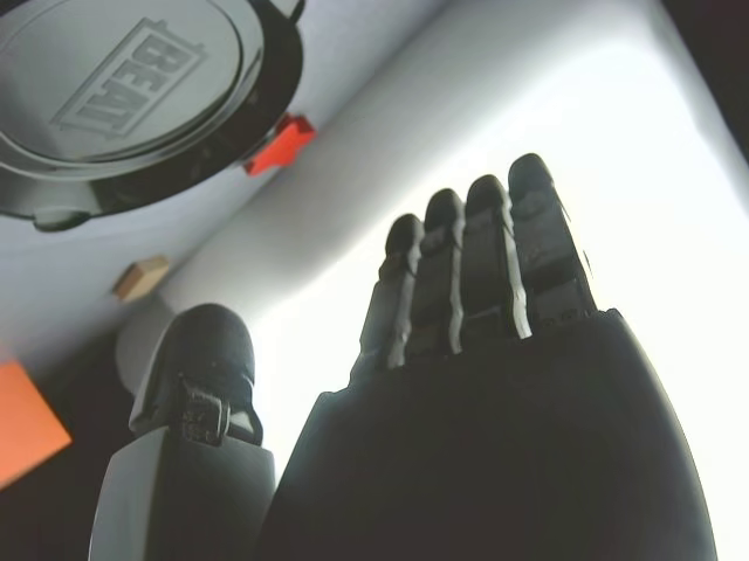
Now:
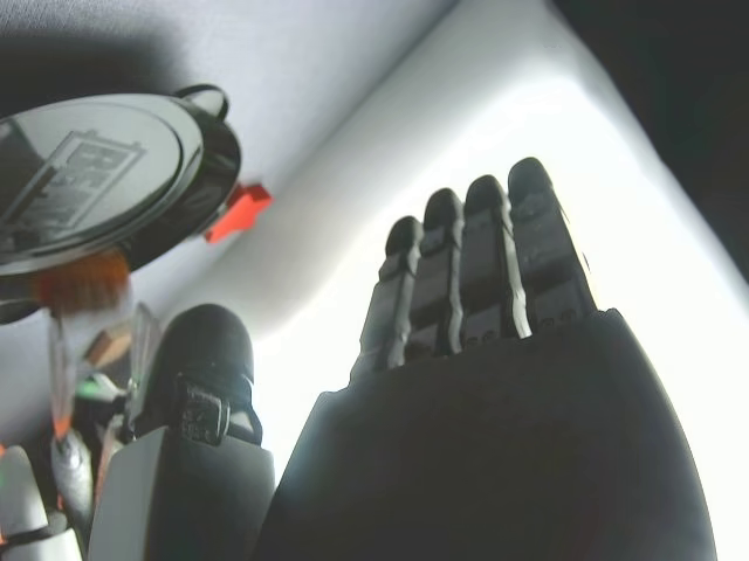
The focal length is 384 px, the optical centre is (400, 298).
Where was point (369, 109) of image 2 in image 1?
[421, 43]
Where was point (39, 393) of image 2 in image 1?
[66, 322]
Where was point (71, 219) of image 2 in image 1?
[125, 125]
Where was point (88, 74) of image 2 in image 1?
out of view
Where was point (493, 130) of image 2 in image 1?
[551, 73]
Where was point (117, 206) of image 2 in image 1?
[170, 118]
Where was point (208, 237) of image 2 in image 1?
[249, 169]
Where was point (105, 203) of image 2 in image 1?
[160, 113]
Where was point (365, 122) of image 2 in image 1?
[416, 57]
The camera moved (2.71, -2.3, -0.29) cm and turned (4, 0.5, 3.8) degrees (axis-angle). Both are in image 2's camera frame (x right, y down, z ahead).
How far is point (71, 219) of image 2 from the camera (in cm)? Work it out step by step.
Same point in image 1: (125, 125)
Lens distortion: small
Corrected for the turn = (125, 125) rotated by (-4, -0.5, -3.8) degrees = (118, 173)
Disparity in x = 118 − 71 = 47 px
Pixels from centre = 118 − 400 = -282 px
Depth = (focal length × move right − pixels from centre × move ahead) ÷ disparity = (384 × 2.71 − (-282) × (-0.29)) ÷ 47 = (1040.64 − 81.78) ÷ 47 = 958.86 ÷ 47 = 20.4 cm
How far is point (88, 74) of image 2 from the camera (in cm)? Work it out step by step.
Same point in image 1: out of view, so can't triangulate
Estimated depth ≈ 14.0 cm
